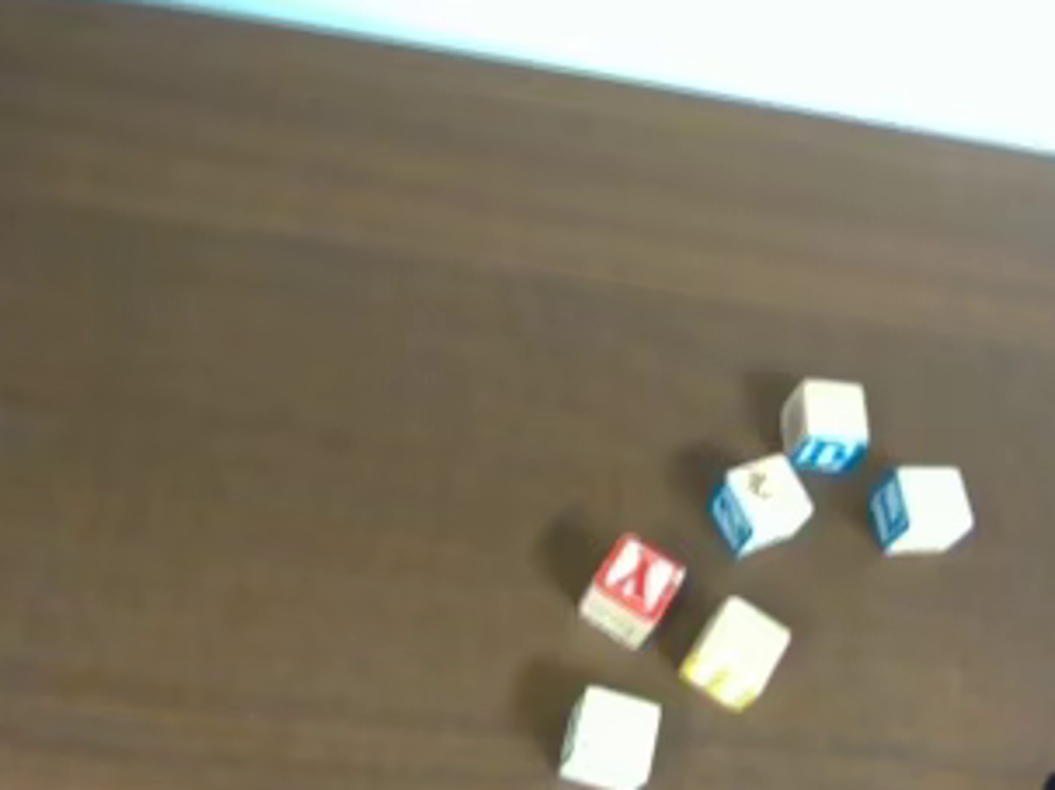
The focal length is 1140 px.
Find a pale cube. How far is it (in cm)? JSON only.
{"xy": [611, 722], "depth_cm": 44.3}
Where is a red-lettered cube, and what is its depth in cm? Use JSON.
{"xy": [635, 582], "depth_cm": 47.1}
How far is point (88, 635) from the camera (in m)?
0.462
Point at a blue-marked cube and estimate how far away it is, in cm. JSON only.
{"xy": [819, 422], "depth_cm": 52.4}
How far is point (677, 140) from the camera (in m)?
0.645
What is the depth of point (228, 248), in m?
0.566
